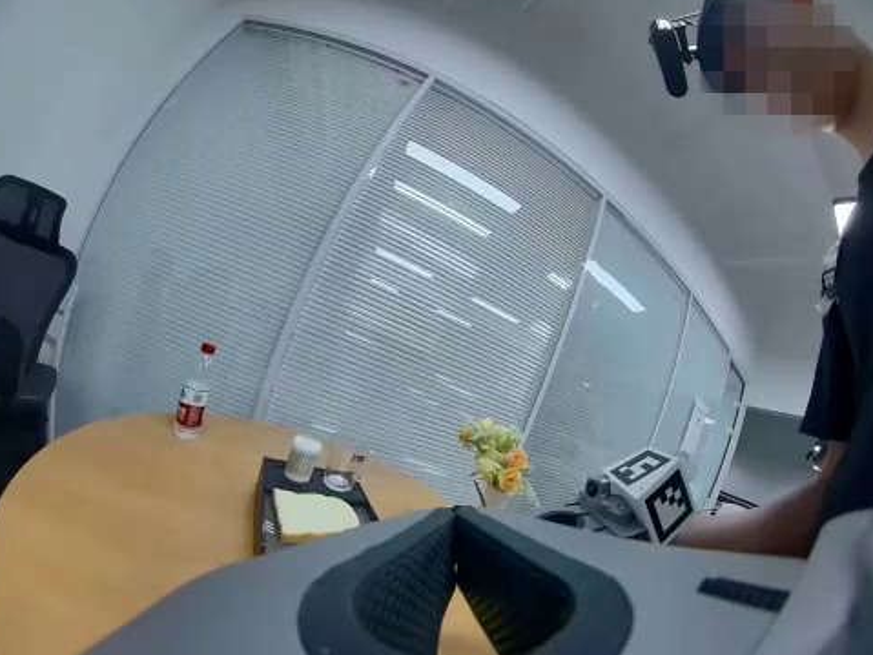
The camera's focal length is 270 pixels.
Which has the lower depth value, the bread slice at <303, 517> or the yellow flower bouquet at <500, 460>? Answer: bread slice
